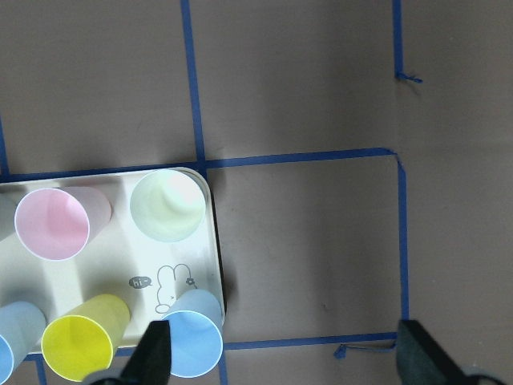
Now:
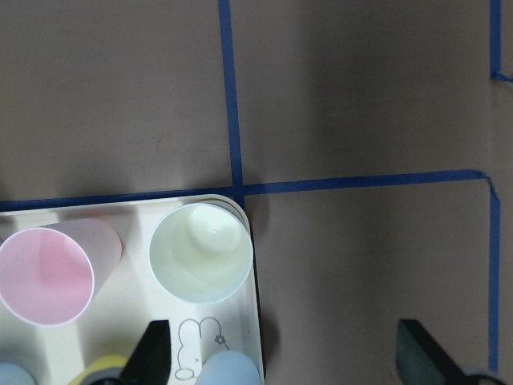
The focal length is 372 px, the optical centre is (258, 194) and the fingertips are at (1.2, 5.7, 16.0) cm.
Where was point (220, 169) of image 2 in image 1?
[186, 148]
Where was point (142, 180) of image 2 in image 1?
[126, 156]
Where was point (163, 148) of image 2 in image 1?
[142, 132]
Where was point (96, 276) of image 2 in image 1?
[91, 229]
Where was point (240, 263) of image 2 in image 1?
[204, 220]
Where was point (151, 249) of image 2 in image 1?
[131, 204]
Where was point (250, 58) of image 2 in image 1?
[209, 62]
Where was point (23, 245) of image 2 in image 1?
[36, 202]
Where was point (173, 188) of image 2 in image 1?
[150, 163]
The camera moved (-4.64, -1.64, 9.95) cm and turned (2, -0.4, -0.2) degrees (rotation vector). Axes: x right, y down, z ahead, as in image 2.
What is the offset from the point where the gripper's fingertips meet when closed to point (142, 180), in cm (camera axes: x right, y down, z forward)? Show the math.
In image 1: (126, 156)
Lens distortion: small
With the camera's turn undone = (126, 156) rotated by (-2, 0.4, 0.2) degrees = (129, 169)
Shift in x = 129 - 142 = -13 px
Pixels from centre = 129 - 258 = -129 px
Depth = (focal length * move right - pixels from centre * move ahead) / shift = (372 * (-4.64) - (-129) * 9.95) / (-13) = (-1726.08 - (-1283.55)) / (-13) = -442.53 / (-13) = 34.0 cm
Right of the camera = (x - centre x) * depth / focal length = (142 - 258) * 34.0 / 372 = -10.6 cm
Down from the camera = (y - centre y) * depth / focal length = (180 - 194) * 34.0 / 372 = -1.3 cm
From the fingertips = (right, down, depth) - fingertips = (-10.6, -1.3, 34.0) - (1.2, 5.7, 16.0) = (-11.8, -7.0, 18.0) cm
Between the fingers? no
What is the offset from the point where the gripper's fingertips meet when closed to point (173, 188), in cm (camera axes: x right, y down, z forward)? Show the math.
In image 1: (150, 163)
Lens distortion: small
With the camera's turn undone = (150, 163) rotated by (-2, 0.4, 0.2) degrees = (153, 176)
Shift in x = 153 - 173 = -20 px
Pixels from centre = 153 - 258 = -105 px
Depth = (focal length * move right - pixels from centre * move ahead) / shift = (372 * (-4.64) - (-105) * 9.95) / (-20) = (-1726.08 - (-1044.75)) / (-20) = -681.33 / (-20) = 34.1 cm
Right of the camera = (x - centre x) * depth / focal length = (173 - 258) * 34.1 / 372 = -7.8 cm
Down from the camera = (y - centre y) * depth / focal length = (188 - 194) * 34.1 / 372 = -0.6 cm
From the fingertips = (right, down, depth) - fingertips = (-7.8, -0.6, 34.1) - (1.2, 5.7, 16.0) = (-9.0, -6.3, 18.1) cm
Between the fingers? no
